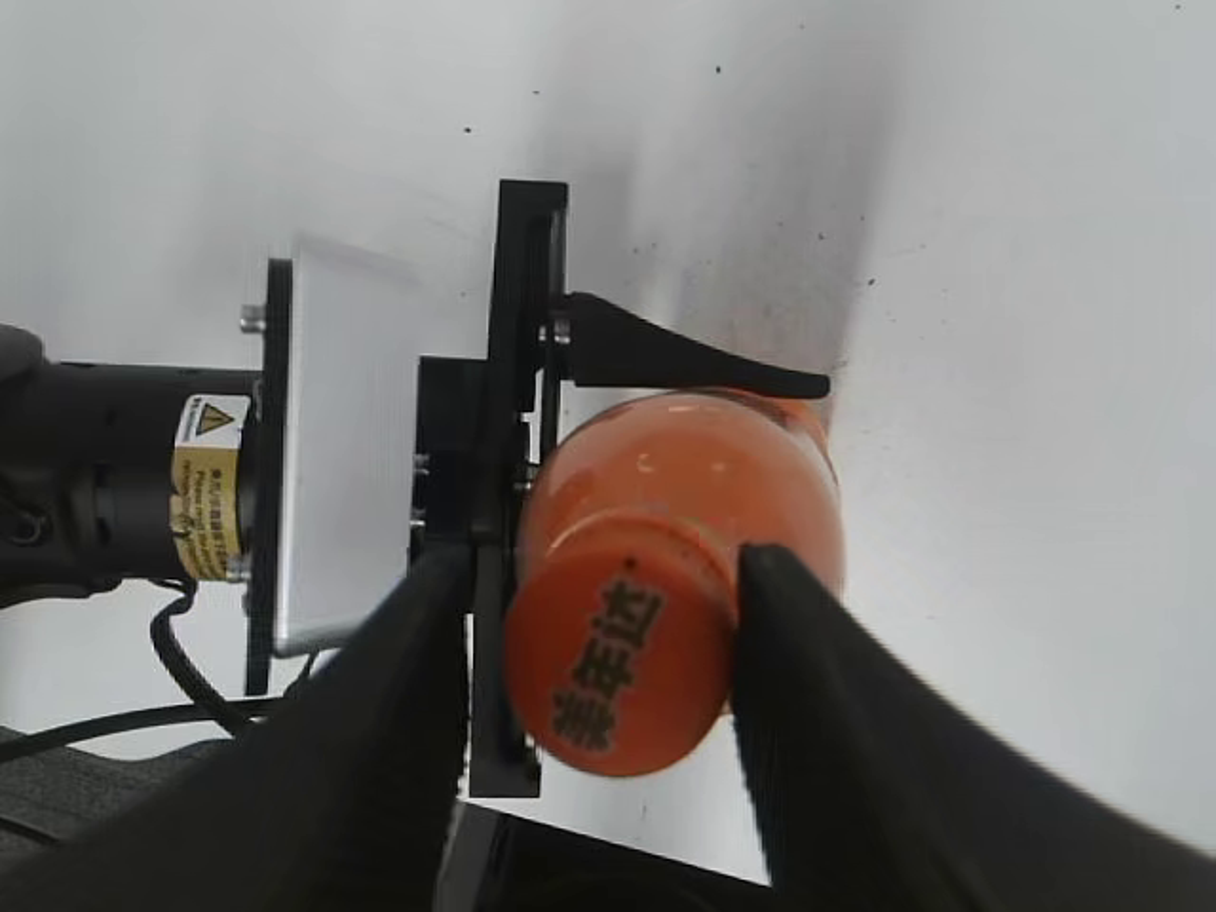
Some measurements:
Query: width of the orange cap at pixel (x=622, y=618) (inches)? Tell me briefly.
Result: Just about 1.1 inches.
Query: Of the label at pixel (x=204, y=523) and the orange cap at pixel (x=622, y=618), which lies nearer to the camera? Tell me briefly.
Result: The orange cap, it seems.
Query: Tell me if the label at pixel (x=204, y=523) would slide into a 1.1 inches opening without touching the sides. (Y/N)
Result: Y.
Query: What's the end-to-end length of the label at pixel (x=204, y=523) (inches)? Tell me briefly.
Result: 1.8 inches.
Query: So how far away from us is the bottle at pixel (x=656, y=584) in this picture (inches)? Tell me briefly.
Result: Depth: 4.4 inches.
